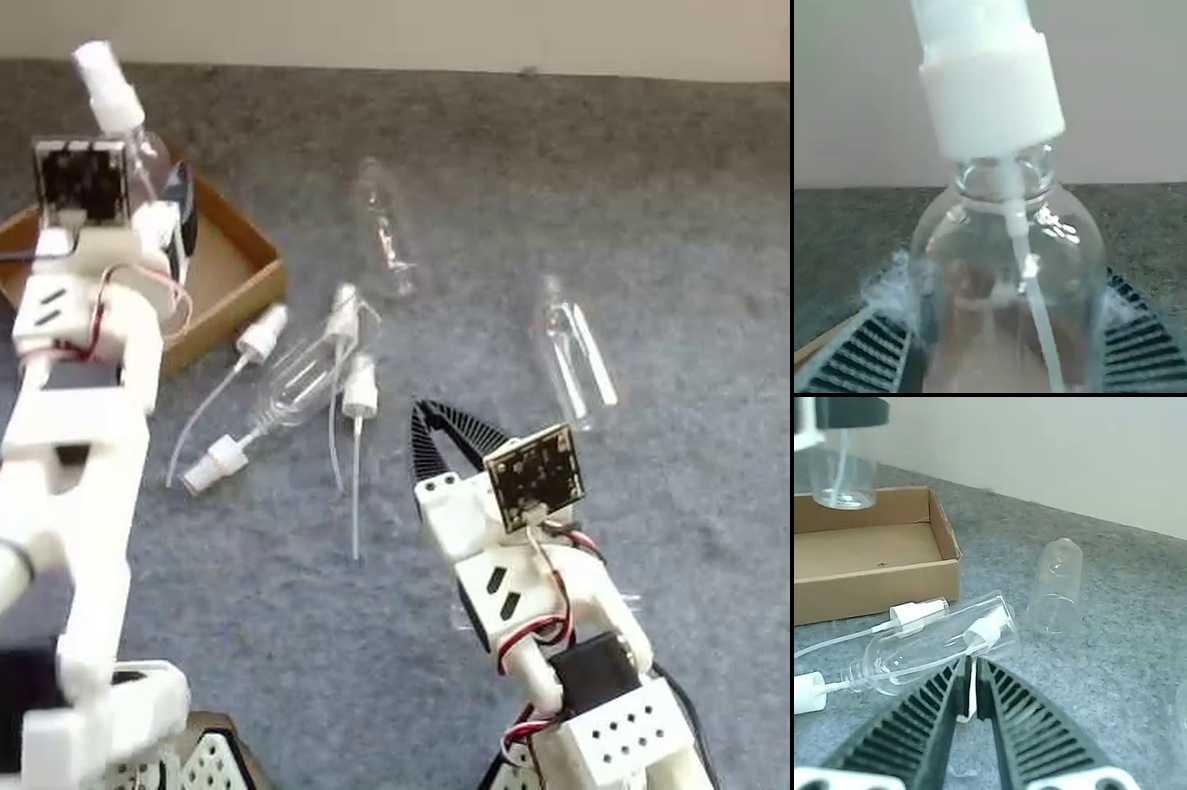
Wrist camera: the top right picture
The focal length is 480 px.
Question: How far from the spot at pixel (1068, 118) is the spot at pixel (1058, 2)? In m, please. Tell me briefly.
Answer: roughly 0.079 metres

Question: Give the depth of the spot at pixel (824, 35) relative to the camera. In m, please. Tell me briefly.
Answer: Depth: 0.318 metres.

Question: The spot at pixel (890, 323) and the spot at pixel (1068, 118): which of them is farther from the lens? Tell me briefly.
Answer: That would be the spot at pixel (1068, 118).

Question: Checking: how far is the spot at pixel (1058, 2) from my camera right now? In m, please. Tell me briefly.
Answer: Around 0.292 metres.

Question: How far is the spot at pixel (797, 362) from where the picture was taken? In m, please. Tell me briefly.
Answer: Close to 0.226 metres.

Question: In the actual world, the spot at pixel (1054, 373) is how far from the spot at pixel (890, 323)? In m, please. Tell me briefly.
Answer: It comes to 0.038 metres.

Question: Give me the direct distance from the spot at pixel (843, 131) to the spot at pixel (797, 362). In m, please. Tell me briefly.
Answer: Estimated: 0.190 metres.

